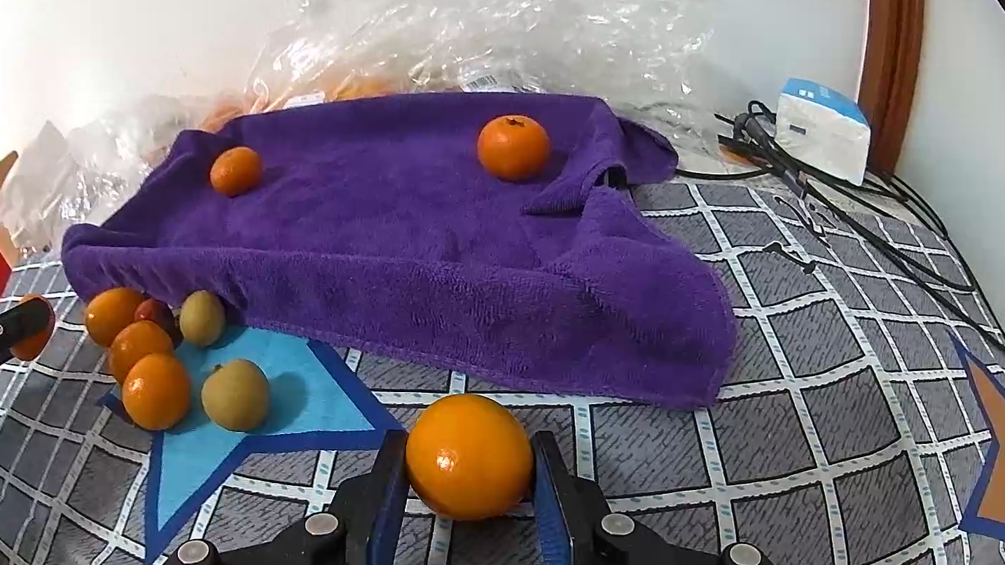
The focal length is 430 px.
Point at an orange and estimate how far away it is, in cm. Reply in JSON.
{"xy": [470, 461], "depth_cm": 9.8}
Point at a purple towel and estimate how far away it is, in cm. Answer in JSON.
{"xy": [377, 236], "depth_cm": 21.2}
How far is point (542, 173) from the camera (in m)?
0.238
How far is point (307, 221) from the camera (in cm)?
23.5
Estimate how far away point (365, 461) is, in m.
0.136
